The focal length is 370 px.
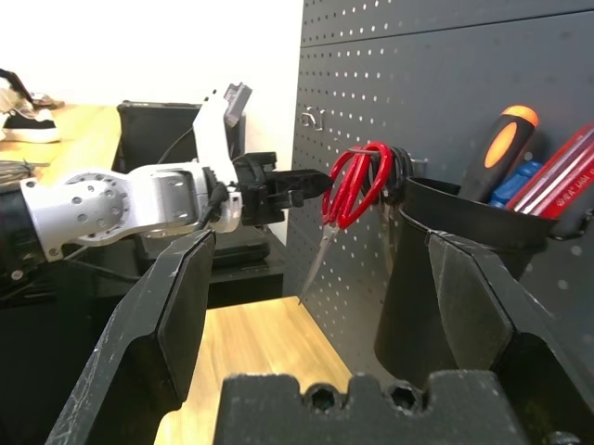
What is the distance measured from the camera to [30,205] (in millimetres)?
228

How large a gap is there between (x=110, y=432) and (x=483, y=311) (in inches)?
3.34

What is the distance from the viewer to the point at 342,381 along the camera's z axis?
481mm

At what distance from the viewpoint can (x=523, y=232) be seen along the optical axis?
0.18 metres

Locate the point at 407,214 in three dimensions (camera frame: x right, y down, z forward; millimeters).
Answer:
(67, -3, 215)

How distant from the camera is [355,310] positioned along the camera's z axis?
1.557ft

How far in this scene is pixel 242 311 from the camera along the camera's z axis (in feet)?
2.03

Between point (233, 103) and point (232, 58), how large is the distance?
1.27 m

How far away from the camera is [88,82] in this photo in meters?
1.59

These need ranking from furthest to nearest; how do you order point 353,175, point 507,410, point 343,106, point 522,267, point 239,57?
point 239,57, point 343,106, point 353,175, point 522,267, point 507,410

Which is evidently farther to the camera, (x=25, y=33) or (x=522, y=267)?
(x=25, y=33)

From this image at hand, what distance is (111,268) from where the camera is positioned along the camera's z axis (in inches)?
34.88

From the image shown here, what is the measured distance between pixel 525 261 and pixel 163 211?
0.776 feet

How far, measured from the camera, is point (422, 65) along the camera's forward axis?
0.34 metres

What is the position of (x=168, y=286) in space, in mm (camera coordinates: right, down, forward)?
(-30, 16, 89)

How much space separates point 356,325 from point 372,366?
53 mm

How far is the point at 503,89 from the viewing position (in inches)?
10.38

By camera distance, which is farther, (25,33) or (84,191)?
(25,33)

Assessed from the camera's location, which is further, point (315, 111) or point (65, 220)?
point (315, 111)

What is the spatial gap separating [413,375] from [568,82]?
0.20m

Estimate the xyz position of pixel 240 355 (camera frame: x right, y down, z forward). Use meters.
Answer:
(-0.073, 0.191, 0.516)

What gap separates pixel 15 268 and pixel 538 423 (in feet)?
0.91

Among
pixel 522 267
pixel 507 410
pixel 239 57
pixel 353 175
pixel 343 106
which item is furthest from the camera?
pixel 239 57
